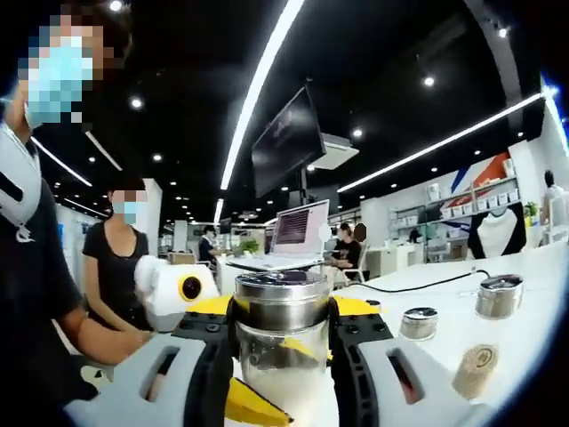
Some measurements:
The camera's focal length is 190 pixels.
Relative to the camera, point [182, 345] sits at a depth of 5.0 centimetres.
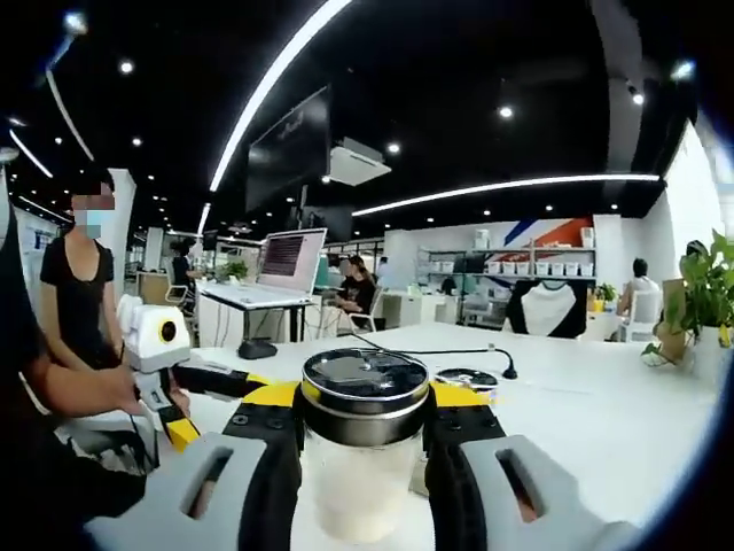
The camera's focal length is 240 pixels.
Relative to the camera, point [334, 318] sits at a depth of 239.9 centimetres.
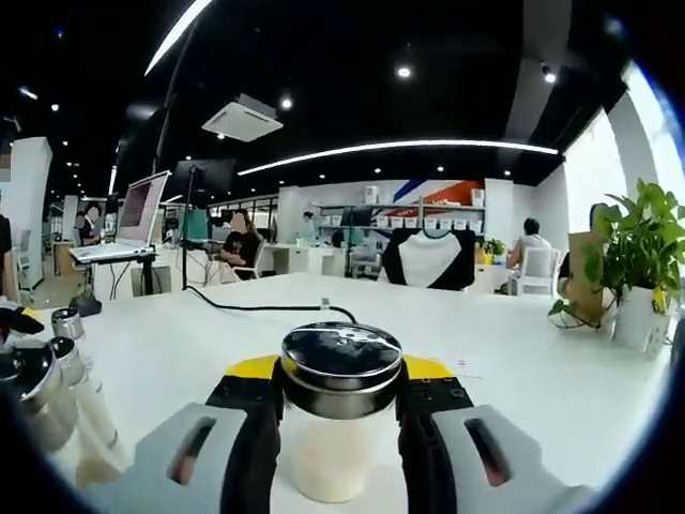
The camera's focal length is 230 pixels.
Relative to the camera, point [217, 266] sits at a depth of 204.4 centimetres.
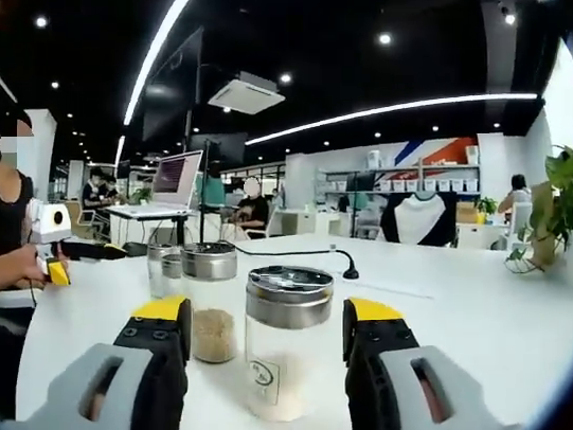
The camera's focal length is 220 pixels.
Relative to the camera, point [336, 378] sits at a depth of 15.1 centimetres.
